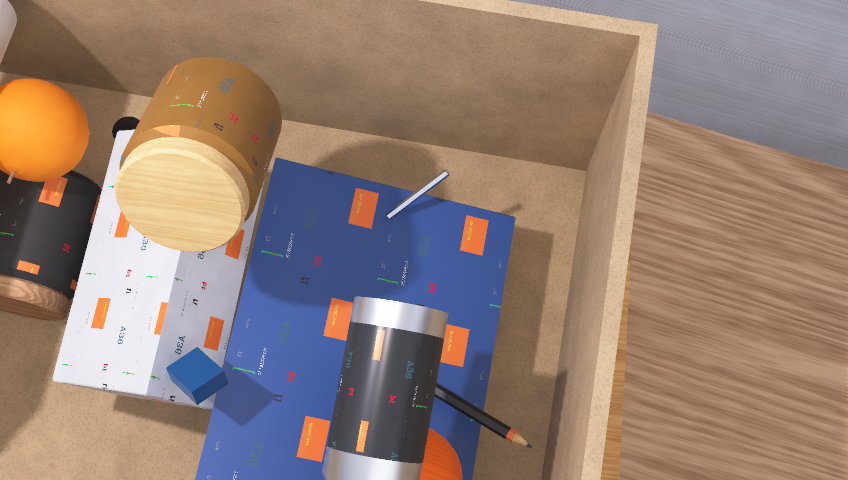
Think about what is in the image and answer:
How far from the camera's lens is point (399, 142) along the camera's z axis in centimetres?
82.2

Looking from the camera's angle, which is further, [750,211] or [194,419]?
[750,211]

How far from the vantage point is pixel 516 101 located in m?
0.720

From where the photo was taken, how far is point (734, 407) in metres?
0.758

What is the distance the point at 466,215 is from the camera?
739 millimetres

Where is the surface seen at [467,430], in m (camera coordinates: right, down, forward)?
(0.030, 0.132, 0.696)

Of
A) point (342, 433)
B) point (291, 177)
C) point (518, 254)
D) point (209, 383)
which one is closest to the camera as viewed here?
point (342, 433)

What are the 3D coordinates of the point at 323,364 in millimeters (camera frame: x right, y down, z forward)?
(-69, 86, 688)

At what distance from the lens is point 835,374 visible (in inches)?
30.15

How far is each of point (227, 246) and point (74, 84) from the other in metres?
0.260

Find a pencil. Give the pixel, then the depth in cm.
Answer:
[479, 416], 67.4 cm

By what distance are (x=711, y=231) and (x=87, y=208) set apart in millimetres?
484

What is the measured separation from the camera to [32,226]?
71.7 cm

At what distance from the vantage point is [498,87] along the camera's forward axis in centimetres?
70.4

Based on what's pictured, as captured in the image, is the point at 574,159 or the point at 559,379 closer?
the point at 559,379

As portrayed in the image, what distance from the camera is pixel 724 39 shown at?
95.5 cm

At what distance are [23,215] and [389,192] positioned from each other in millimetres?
263

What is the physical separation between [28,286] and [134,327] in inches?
4.39
